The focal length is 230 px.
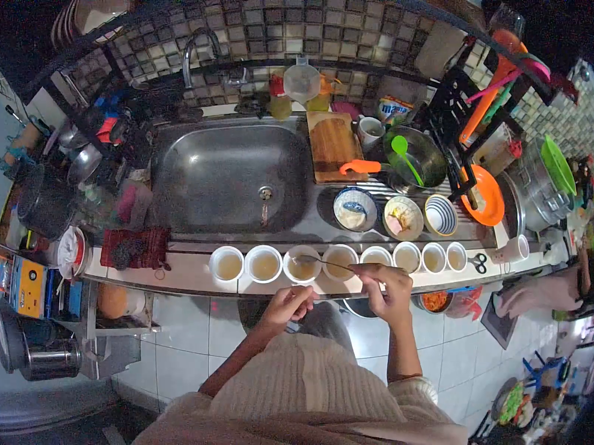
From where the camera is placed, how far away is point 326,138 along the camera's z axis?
0.577 m

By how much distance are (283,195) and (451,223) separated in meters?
0.514

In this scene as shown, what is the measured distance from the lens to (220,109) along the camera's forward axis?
662 millimetres

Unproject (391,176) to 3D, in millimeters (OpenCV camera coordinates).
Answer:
(270, -131, 603)

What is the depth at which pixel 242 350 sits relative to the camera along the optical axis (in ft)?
1.098

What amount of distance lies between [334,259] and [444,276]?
0.879ft

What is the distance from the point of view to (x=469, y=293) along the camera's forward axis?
115.6 cm

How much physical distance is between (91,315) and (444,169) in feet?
4.613

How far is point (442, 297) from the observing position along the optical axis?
120.9 centimetres

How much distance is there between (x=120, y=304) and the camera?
88.3 cm

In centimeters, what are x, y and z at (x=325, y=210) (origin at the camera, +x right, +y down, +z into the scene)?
(7.0, -2.9, 56.7)

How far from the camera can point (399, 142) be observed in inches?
23.35

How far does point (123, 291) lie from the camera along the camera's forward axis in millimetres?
919

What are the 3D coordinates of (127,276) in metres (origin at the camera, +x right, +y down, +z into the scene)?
(-0.473, 0.150, 0.499)

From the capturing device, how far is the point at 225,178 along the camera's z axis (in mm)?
725

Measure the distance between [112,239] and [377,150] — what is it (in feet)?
2.576
